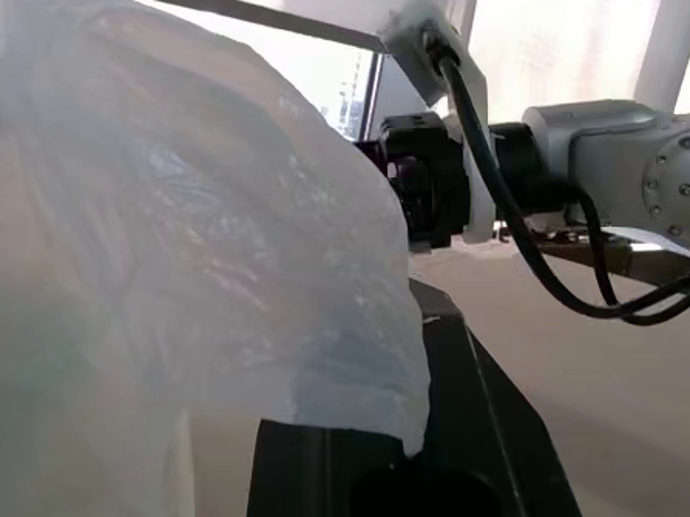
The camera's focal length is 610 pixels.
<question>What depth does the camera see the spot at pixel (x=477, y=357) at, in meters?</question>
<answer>0.068</answer>
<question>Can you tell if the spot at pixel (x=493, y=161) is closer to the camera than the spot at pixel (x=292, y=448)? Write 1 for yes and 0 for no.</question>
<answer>0</answer>
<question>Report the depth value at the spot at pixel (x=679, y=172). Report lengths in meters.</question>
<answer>0.269</answer>
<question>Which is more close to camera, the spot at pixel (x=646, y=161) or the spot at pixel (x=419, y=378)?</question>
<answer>spot at pixel (x=419, y=378)</answer>
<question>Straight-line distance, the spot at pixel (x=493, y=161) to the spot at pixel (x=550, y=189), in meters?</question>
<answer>0.058</answer>
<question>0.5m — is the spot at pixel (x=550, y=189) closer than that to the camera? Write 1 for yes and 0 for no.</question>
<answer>1</answer>
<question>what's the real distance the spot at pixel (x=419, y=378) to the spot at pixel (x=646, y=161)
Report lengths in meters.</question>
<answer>0.251</answer>
